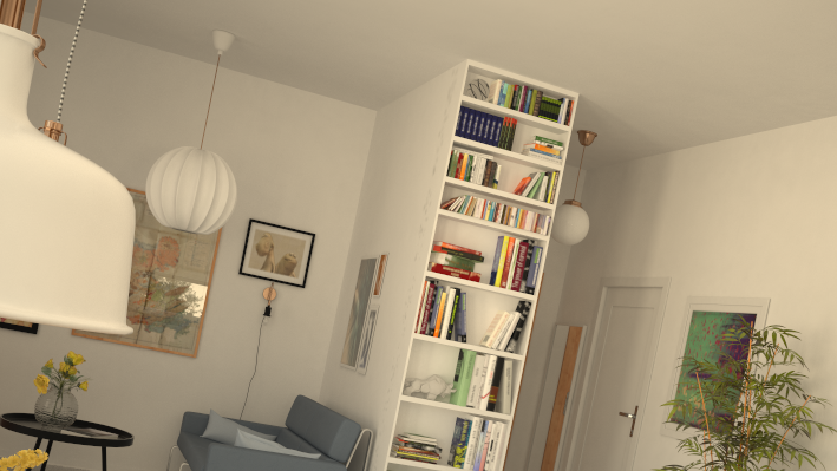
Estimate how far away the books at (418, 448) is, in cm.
602.4
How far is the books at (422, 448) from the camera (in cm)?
605.6
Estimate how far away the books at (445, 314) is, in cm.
604.3
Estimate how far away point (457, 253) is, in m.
6.040
